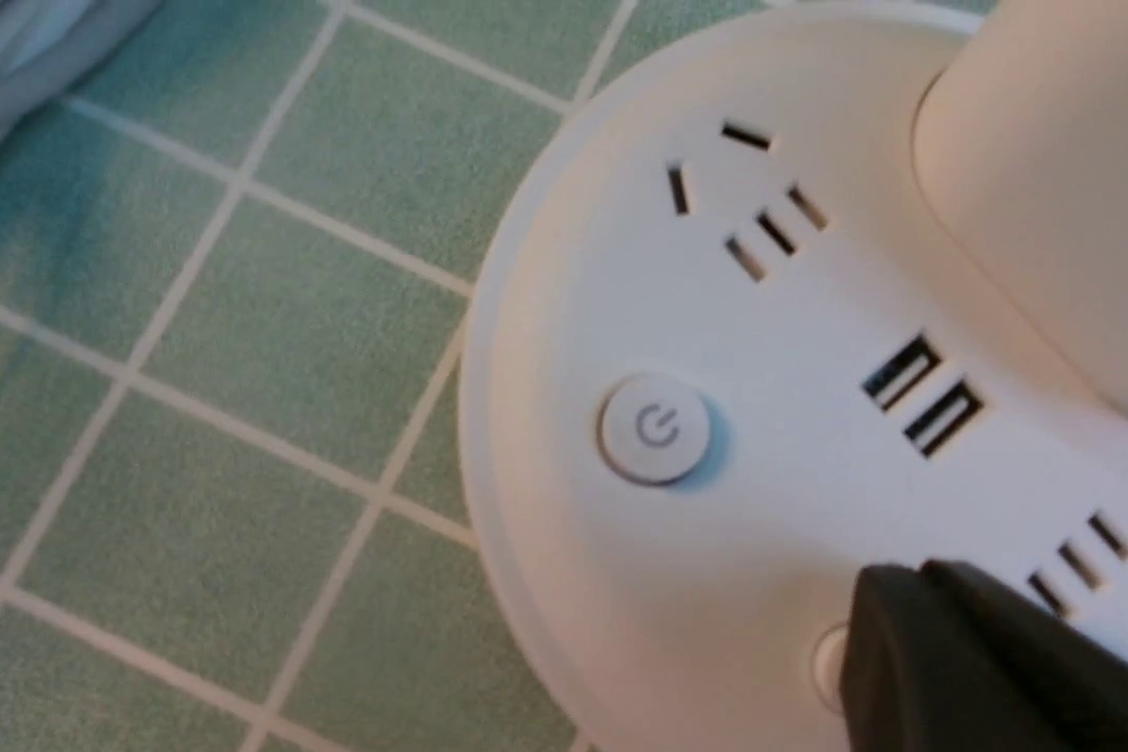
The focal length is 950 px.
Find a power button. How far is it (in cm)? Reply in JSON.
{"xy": [655, 429], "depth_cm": 13.0}
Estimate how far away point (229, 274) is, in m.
0.161
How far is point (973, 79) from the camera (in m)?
0.125
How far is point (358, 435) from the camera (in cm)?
15.7
